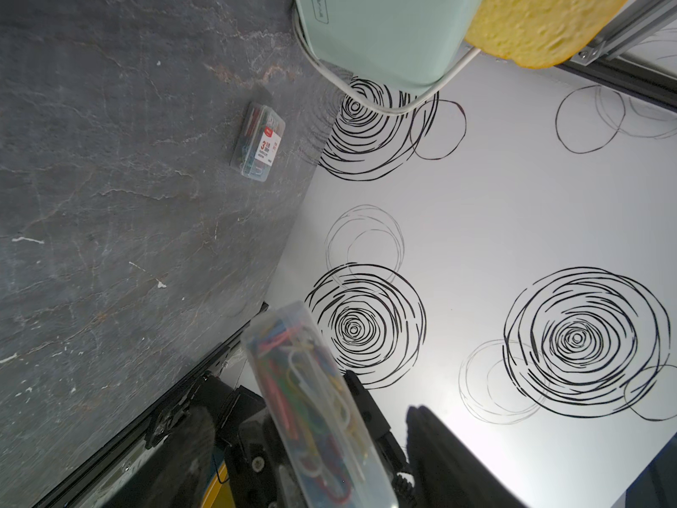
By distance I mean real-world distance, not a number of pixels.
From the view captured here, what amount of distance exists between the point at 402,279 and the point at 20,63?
68.0 centimetres

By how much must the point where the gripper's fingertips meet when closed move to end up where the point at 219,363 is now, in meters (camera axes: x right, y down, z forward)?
(-0.218, 0.145, 0.425)

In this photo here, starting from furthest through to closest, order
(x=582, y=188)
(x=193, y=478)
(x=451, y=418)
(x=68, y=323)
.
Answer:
(x=451, y=418) → (x=582, y=188) → (x=68, y=323) → (x=193, y=478)

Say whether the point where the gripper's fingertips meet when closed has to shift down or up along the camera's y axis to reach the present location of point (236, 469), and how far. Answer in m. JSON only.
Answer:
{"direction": "down", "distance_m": 0.072}

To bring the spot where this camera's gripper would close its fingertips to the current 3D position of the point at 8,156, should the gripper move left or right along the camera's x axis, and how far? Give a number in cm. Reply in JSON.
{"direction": "left", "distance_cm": 14.1}

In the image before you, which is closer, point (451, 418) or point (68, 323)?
point (68, 323)

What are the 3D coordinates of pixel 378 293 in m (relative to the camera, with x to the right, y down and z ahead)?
(0.094, 0.092, 0.719)

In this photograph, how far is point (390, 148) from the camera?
674mm

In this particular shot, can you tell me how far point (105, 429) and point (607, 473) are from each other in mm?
1023

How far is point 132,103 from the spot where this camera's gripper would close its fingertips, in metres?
0.193

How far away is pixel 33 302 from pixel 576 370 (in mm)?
930

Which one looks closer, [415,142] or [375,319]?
[415,142]

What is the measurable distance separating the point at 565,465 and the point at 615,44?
0.833m

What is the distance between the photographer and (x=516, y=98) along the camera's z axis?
641 millimetres

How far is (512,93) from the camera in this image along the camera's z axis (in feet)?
2.103

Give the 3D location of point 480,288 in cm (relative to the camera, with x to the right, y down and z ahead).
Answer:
(32.4, 7.4, 69.5)

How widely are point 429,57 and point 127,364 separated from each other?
1.301ft

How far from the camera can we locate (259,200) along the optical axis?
15.98 inches

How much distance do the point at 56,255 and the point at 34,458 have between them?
0.171 m

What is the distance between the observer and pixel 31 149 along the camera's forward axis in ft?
0.399

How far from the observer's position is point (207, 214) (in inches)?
11.51

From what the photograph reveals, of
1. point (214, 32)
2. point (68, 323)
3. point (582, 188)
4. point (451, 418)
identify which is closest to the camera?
point (68, 323)

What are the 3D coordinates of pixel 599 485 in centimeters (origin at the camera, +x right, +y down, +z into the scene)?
(60.7, 50.8, 72.8)

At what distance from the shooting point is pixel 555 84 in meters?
0.632

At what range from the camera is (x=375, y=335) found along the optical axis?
73.4 centimetres

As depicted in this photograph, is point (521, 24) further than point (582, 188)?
No

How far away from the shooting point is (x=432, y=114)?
2.160 feet
